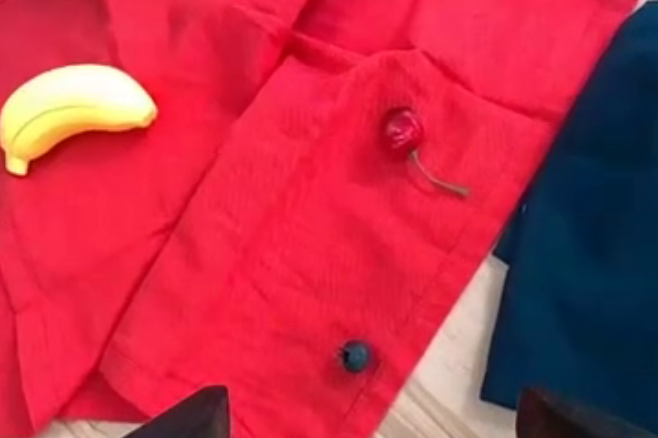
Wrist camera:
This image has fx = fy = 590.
Compared with the jaws, the cherry at x=403, y=128 is off to the right.
In the wrist camera image, the vertical offset of the cherry at x=403, y=128 from the gripper's pointing line is 3.6 cm up.
The forward distance from the fingertips along the approach axis to the blueberry at x=357, y=358 is 15.0 cm.
